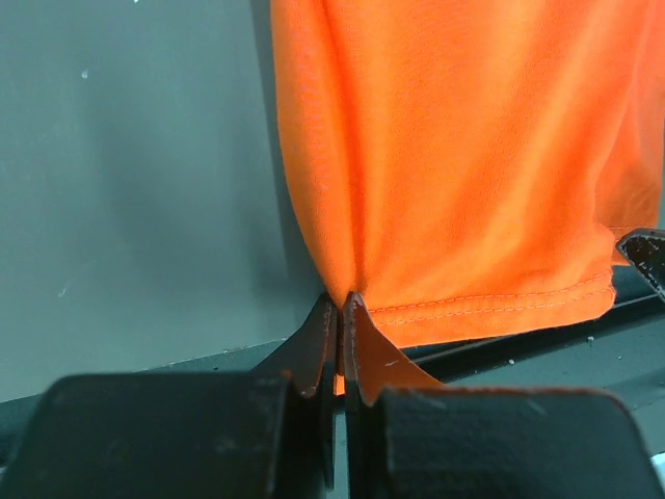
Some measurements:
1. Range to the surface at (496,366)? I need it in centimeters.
roughly 20.0 centimetres
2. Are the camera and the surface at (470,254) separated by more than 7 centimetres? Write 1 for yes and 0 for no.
1
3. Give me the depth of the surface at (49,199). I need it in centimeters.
roughly 10.9 centimetres
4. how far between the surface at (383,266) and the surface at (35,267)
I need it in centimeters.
roughly 10.5 centimetres
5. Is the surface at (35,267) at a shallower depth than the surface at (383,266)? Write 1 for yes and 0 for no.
1
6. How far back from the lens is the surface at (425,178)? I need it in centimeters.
roughly 13.6 centimetres
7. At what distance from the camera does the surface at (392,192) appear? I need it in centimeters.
roughly 13.4 centimetres
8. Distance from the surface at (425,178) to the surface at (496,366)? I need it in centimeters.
roughly 11.4 centimetres
